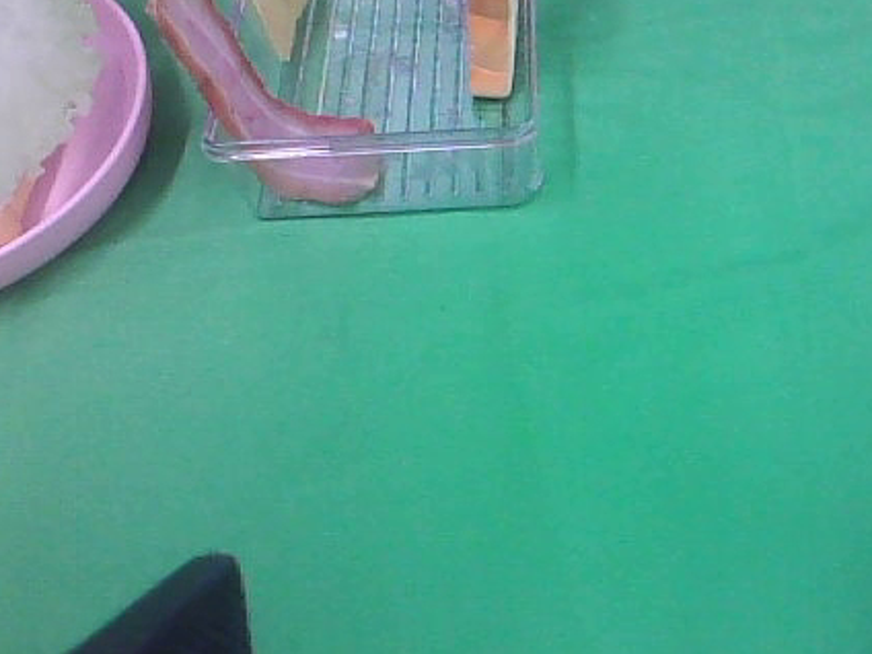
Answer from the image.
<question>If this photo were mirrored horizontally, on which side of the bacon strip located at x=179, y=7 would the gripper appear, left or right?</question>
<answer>left</answer>
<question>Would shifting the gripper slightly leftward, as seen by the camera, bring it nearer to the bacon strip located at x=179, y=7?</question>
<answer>yes</answer>
